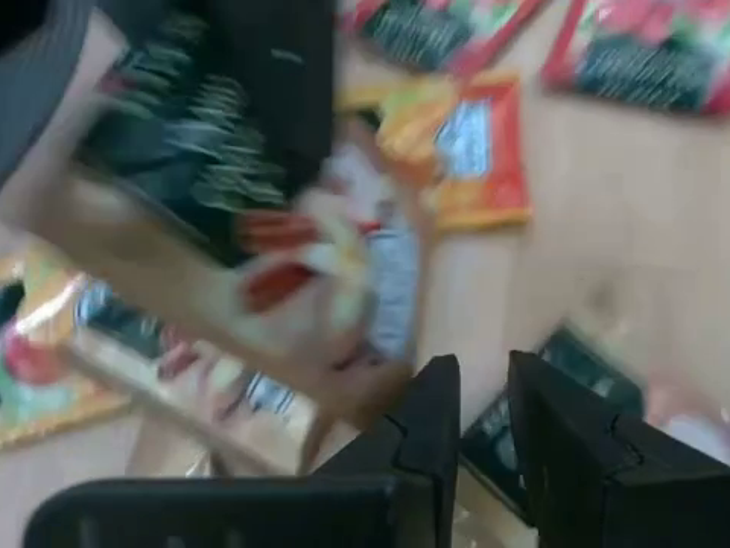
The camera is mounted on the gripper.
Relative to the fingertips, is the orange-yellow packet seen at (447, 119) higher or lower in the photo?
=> Higher.
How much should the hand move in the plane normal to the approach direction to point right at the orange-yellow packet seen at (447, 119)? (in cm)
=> Left by 0.5 centimetres and up by 4.9 centimetres.
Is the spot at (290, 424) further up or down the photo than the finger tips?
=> Down.
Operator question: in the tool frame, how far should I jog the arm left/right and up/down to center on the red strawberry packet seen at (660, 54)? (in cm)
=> Right by 6.6 centimetres and up by 7.0 centimetres.
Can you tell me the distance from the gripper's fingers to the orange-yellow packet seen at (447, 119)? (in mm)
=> Approx. 92 millimetres.
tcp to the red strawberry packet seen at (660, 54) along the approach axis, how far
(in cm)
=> Approx. 8.5 centimetres.
